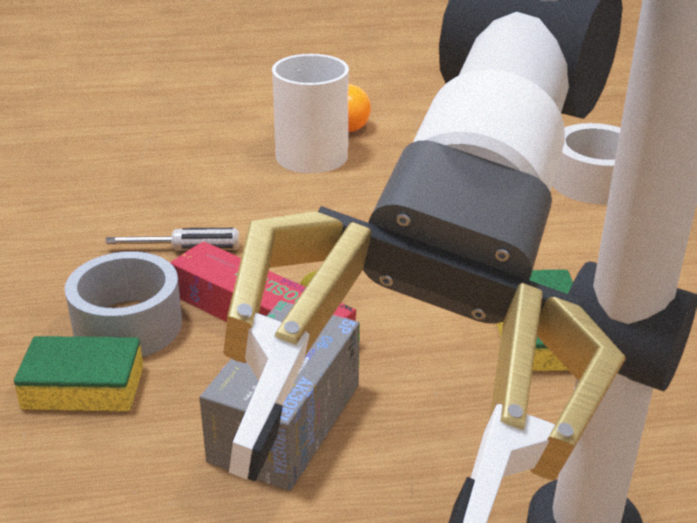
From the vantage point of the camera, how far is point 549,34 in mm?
401

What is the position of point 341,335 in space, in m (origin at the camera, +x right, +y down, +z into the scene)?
(-0.006, 0.057, 0.758)

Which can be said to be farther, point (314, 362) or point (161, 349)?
point (161, 349)

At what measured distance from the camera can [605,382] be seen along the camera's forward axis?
292 millimetres

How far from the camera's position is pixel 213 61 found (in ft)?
4.520

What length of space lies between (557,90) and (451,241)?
10.3 centimetres

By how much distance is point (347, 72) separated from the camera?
107.6 centimetres

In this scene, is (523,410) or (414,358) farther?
(414,358)

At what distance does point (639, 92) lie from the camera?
46.5 cm

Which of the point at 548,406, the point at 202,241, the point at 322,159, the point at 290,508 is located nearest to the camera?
the point at 290,508

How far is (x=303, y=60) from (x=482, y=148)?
0.810m

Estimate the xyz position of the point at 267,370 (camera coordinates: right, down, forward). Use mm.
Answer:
(-23, 31, 277)

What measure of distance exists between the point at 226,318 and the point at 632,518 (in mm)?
394

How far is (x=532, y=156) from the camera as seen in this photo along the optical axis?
342 mm

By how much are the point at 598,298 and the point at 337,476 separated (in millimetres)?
275

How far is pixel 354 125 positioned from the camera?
1173mm

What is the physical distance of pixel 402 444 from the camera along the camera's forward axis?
0.753 meters
